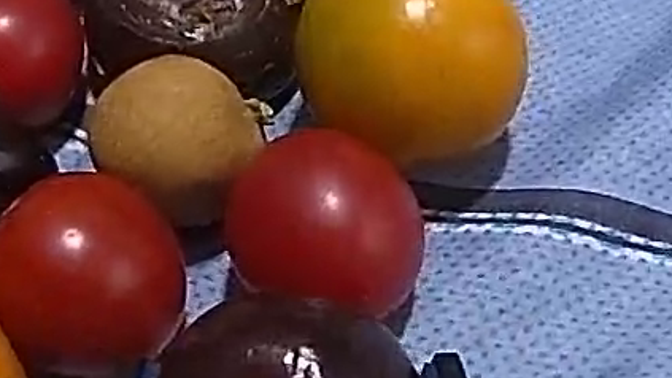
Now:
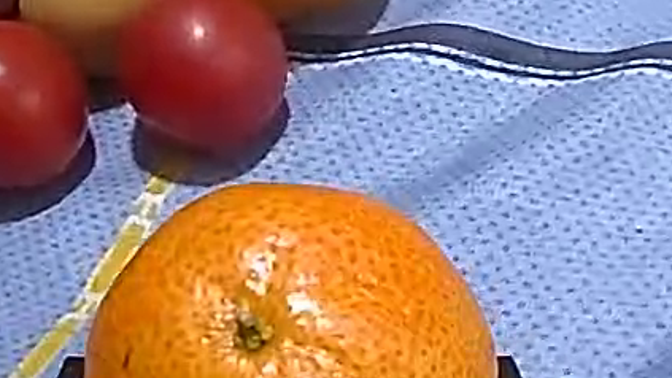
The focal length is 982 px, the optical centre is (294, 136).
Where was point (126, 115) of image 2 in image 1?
[222, 265]
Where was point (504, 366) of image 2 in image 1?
out of view
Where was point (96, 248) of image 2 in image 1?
out of view
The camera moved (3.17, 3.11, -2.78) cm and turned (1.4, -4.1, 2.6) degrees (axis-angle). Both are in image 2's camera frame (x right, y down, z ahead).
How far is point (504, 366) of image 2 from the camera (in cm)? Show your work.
Same point in image 1: out of view, so can't triangulate
Estimated depth: about 11.0 cm
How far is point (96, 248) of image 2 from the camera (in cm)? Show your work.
Same point in image 1: out of view, so can't triangulate
Estimated depth: about 16.2 cm
